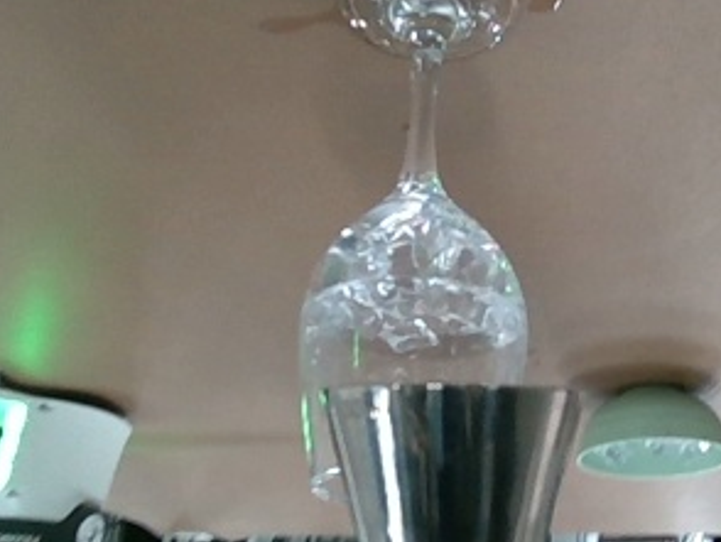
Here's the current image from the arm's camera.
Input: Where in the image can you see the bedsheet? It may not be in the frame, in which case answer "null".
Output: null
Input: I'd like to know which is nearer the camera: the surface at x=158, y=246 or the jigger at x=452, y=513. Answer in a sentence. It may not be in the frame, in which case answer "null".
Output: Of the surface at x=158, y=246 and the jigger at x=452, y=513, the lower depth value goes to the jigger at x=452, y=513.
